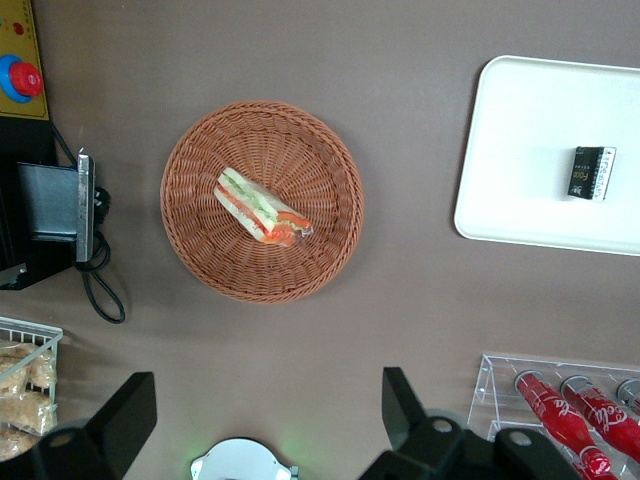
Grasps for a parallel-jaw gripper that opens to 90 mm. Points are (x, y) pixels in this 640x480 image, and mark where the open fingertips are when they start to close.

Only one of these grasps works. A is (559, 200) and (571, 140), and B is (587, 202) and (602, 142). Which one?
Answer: B

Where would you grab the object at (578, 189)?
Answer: [[584, 203], [596, 140]]

